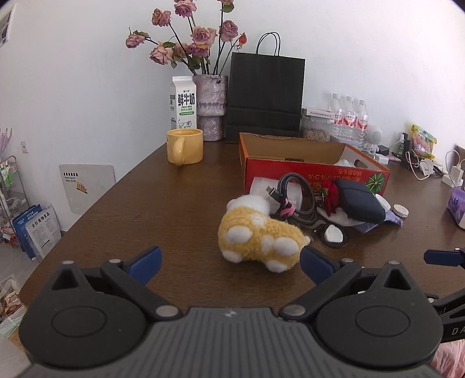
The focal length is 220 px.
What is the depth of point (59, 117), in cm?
84.0
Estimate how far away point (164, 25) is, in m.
0.521
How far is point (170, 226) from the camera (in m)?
0.308
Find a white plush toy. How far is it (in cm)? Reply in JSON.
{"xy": [247, 233], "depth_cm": 22.4}
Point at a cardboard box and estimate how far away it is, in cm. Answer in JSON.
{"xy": [317, 167], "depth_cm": 38.0}
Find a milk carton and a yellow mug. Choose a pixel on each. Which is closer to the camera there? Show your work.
Milk carton: pixel (183, 93), depth ≈ 63.0 cm
Yellow mug: pixel (184, 143), depth ≈ 50.8 cm
Compare the depths: 50.8 < 63.0
Closer to the camera: yellow mug
